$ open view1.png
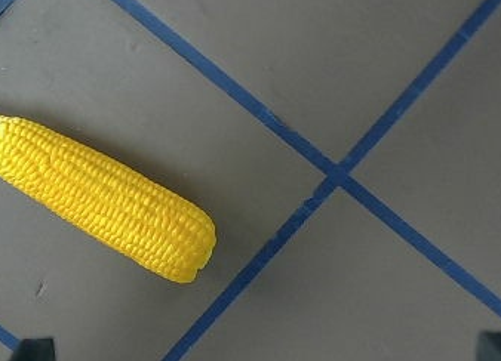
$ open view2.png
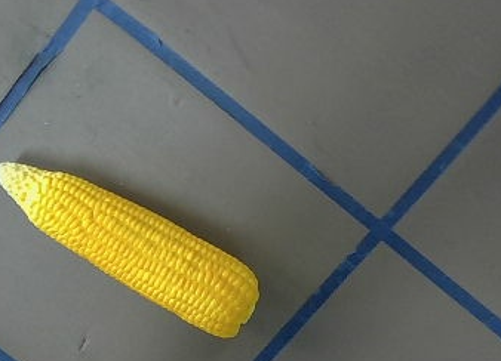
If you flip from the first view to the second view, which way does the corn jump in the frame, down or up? down
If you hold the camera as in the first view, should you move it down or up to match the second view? up
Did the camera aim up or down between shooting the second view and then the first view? down
